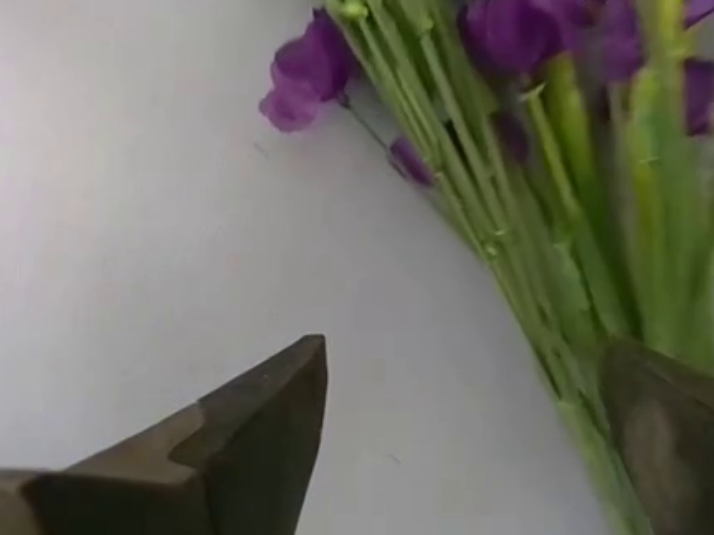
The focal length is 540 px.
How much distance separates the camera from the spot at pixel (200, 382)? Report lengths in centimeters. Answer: 16.4 cm
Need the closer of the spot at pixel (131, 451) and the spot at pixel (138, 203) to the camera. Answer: the spot at pixel (131, 451)
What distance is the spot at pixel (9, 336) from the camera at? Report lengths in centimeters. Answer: 17.7 cm
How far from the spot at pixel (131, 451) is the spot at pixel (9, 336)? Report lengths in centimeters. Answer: 13.9 cm
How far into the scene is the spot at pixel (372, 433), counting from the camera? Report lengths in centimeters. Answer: 15.4 cm
